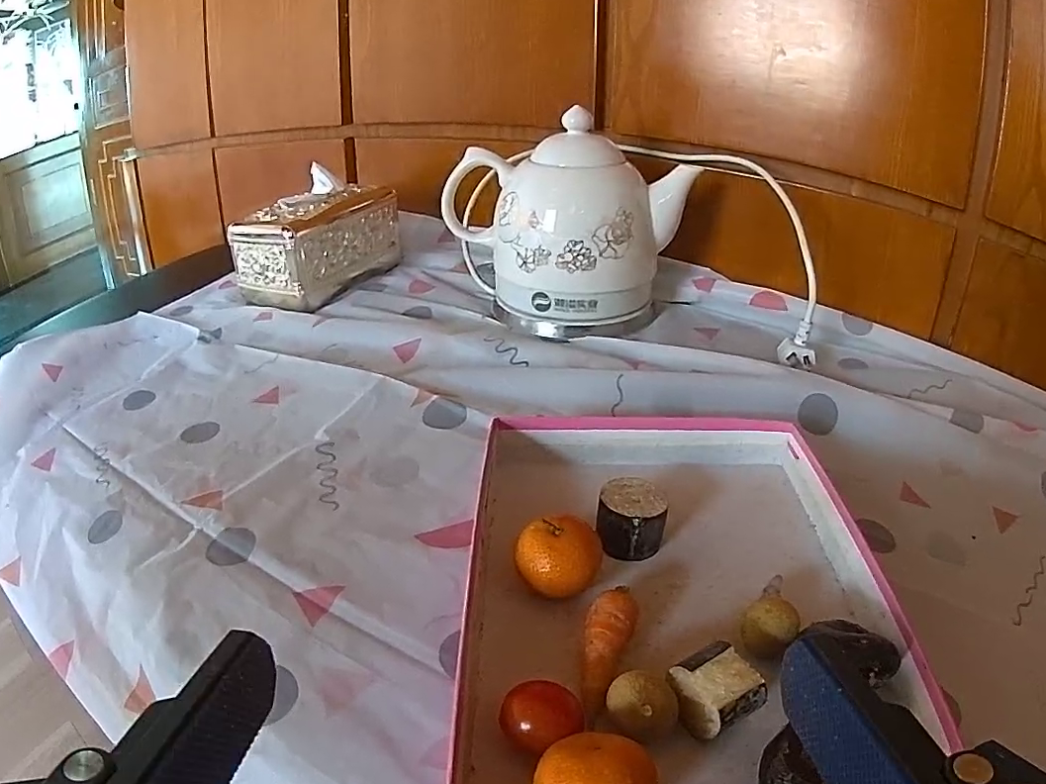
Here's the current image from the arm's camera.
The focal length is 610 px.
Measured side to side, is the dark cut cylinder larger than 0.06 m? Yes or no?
no
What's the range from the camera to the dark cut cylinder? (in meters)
around 0.290 m
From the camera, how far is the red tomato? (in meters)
around 0.205 m
